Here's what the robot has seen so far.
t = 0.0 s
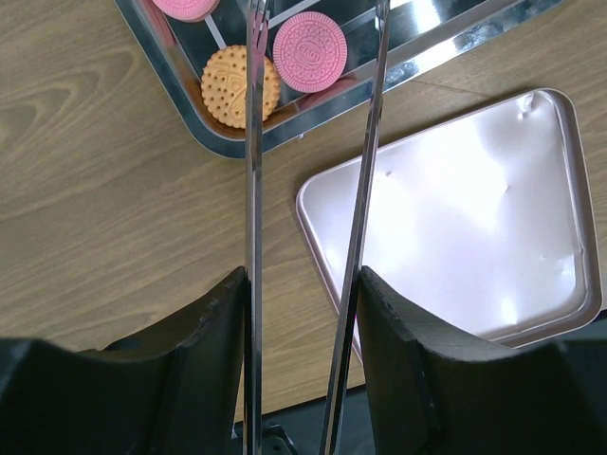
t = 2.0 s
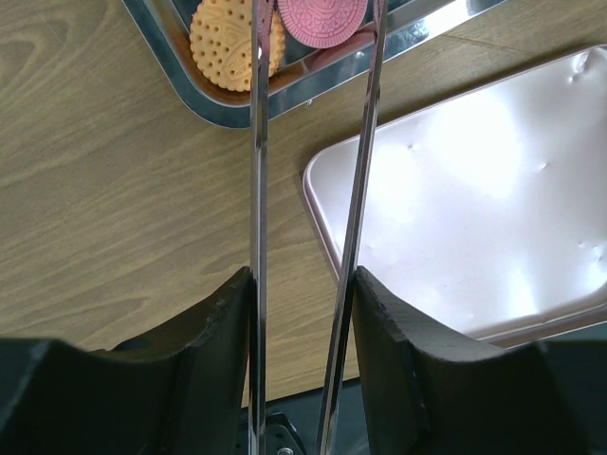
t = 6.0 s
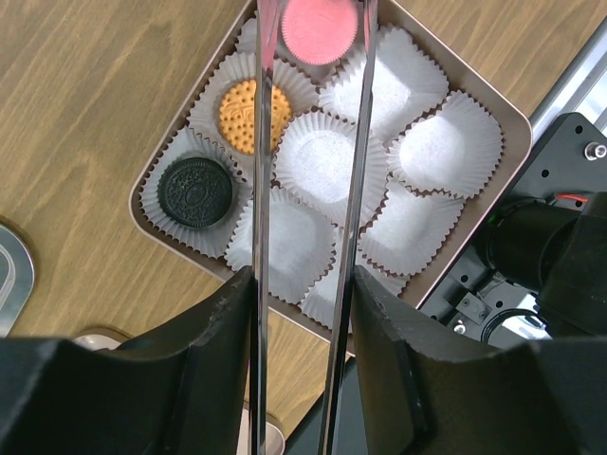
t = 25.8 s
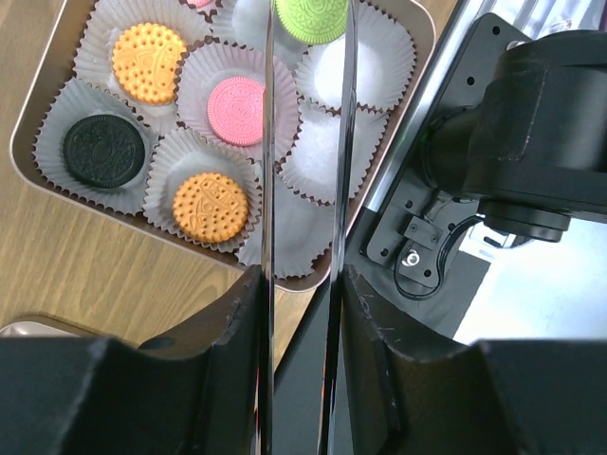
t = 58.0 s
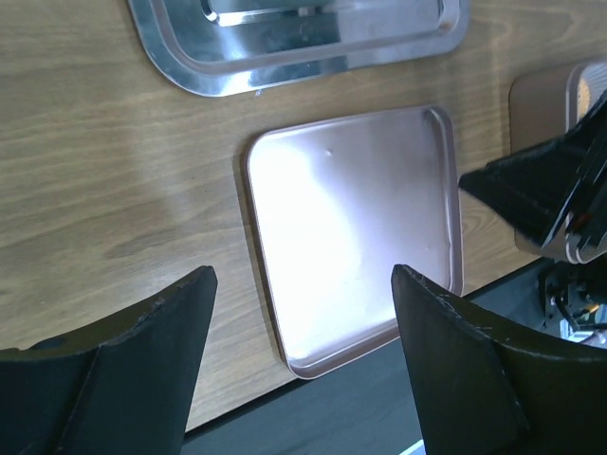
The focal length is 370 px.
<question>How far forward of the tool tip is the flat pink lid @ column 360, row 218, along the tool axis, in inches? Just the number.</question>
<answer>4.5</answer>
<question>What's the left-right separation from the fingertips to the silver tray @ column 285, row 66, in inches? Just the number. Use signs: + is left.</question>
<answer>0.5</answer>
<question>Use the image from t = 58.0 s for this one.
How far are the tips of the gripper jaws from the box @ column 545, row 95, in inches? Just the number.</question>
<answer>12.1</answer>
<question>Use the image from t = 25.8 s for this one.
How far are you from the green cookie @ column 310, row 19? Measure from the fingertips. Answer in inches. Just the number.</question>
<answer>5.3</answer>
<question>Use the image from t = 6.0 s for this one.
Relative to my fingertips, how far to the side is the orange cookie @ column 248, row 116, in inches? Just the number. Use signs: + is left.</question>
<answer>1.4</answer>
